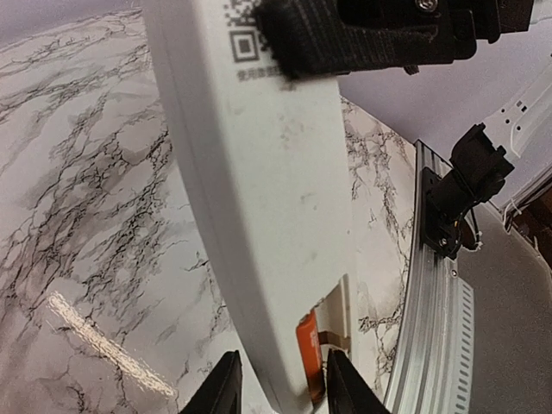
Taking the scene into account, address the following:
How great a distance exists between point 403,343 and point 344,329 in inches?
8.46

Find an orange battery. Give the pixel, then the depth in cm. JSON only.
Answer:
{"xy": [310, 354], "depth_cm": 7.4}

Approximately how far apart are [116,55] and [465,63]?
0.625m

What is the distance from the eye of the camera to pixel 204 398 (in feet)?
0.207

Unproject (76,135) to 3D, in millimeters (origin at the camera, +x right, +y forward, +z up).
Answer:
(-215, 246, 81)

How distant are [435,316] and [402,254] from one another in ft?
0.288

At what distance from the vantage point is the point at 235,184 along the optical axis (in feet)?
0.151

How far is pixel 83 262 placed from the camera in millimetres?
185

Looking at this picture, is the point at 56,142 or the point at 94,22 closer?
the point at 56,142

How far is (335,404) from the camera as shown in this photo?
3.08 inches

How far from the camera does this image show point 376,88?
549 mm

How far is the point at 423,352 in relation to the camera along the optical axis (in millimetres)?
256

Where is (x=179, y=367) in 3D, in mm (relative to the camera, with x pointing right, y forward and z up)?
(-69, 172, -106)

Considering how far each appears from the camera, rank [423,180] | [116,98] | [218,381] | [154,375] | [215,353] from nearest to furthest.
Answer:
[218,381] < [154,375] < [215,353] < [116,98] < [423,180]

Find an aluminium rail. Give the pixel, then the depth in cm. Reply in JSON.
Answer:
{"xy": [431, 328], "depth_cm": 27.9}

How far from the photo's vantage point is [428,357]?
0.253m

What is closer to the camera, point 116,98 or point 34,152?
point 34,152

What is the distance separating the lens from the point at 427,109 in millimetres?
532

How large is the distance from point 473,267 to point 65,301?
0.509 m
